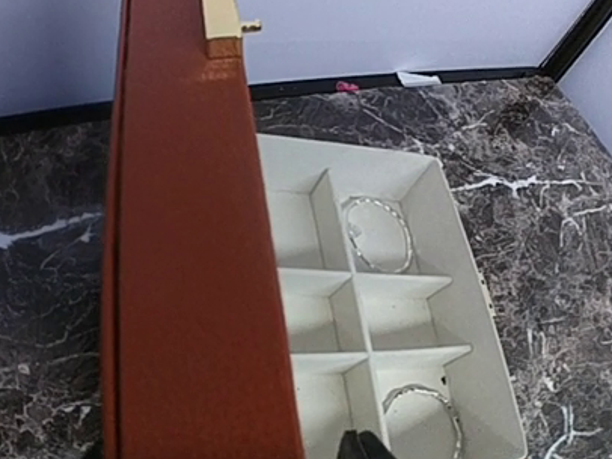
farther from camera: point 538,218 than the lid at pixel 183,274? Yes or no?
yes
Which of these two is further from the camera: point 166,345, point 501,396?
point 501,396
Estimate the camera's range to point 86,423. Give it in centimeters. A rough figure will do. Leave out the unit.
25
Give me the depth of point 70,203. Give it in centimeters. A rough figure will do. Leave out the unit.
31
From this vantage point, how far off is point 311,39? Give it in centimeters. A rough figure will do. Leave out the unit.
45
What is the direct line distance between the lid at pixel 183,274 and point 70,203? Give it in centimeters. A rough figure will do. Leave out the unit.
27
How far is point 195,333 from me, looking through this camera? Give it in centimeters. A rough figure will do. Leave out the unit.
8
